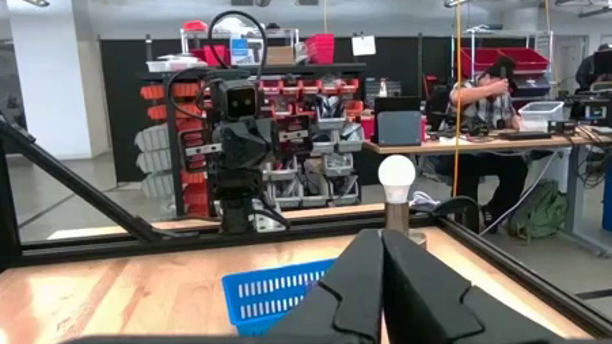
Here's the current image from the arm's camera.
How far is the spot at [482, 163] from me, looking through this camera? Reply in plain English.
It's about 2.86 m away.
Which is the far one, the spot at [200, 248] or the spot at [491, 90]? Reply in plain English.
Farther: the spot at [491, 90]
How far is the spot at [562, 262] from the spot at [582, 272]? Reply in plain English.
Best guess: 0.16 m.
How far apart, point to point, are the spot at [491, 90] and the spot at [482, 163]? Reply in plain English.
Roughly 0.49 m.
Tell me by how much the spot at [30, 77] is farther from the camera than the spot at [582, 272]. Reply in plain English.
2.65 m behind.
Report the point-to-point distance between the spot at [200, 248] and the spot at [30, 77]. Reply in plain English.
Straight line: 5.30 m.
